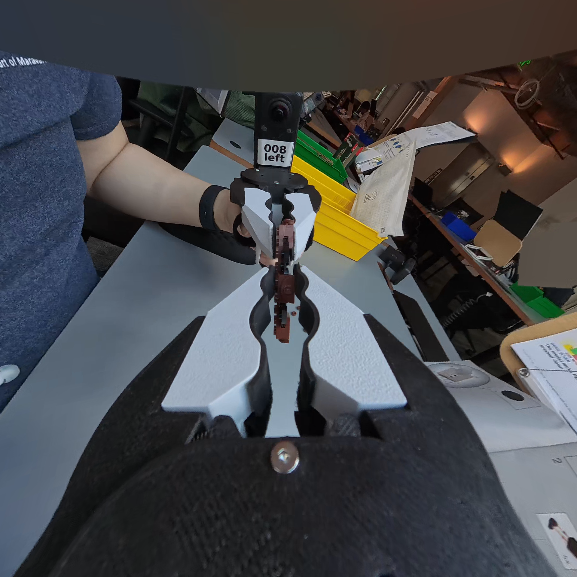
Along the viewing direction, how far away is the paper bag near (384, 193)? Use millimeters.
621
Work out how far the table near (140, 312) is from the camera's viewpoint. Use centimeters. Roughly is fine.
27
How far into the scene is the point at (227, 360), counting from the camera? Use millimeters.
76
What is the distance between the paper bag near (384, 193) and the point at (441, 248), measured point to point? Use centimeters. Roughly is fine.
199
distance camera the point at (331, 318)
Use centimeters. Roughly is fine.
9
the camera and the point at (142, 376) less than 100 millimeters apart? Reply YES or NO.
YES
